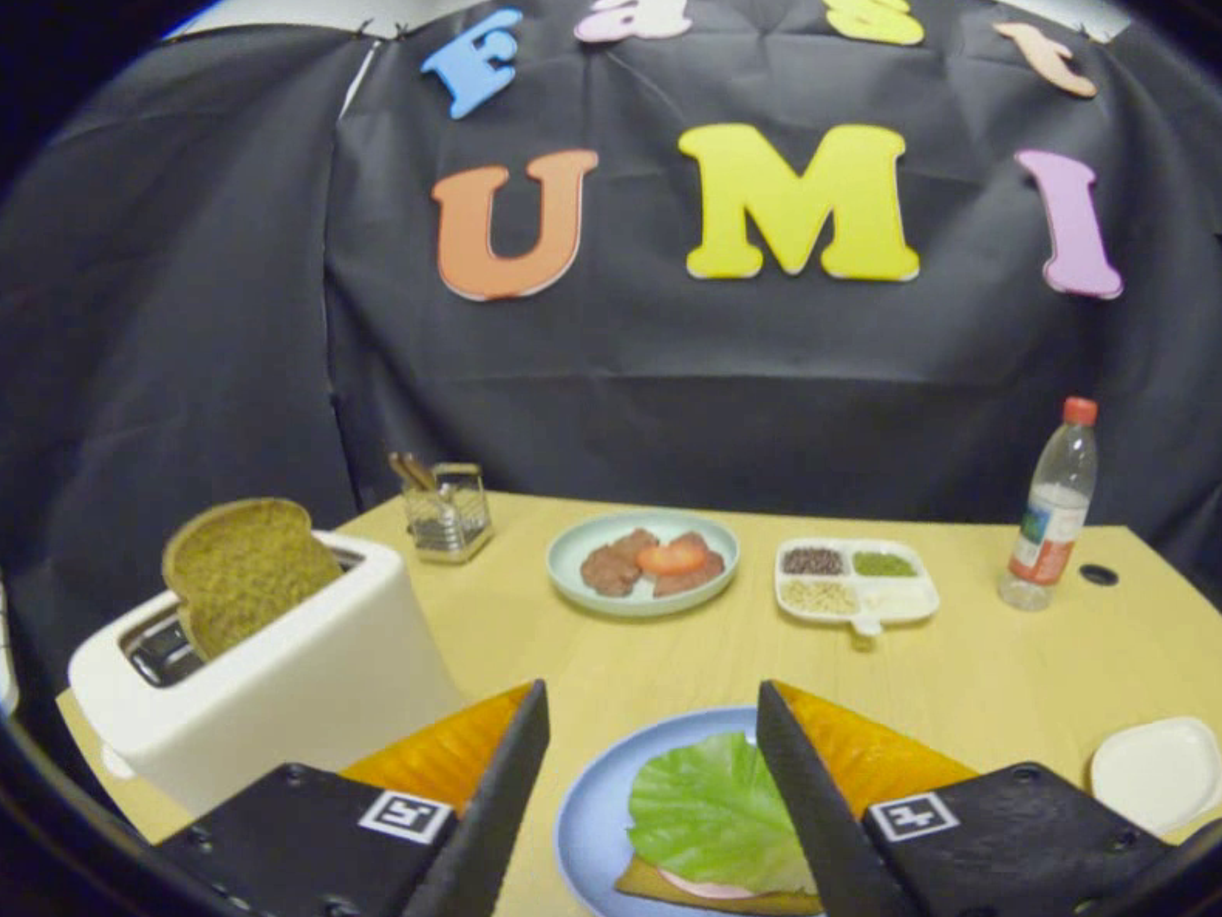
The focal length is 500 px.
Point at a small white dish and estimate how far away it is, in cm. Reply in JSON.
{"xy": [667, 523], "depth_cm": 60.9}
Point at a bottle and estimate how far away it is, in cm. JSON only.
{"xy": [1066, 469], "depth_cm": 34.0}
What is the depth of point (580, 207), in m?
0.70
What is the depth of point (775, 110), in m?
0.58
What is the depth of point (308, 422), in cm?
79.3
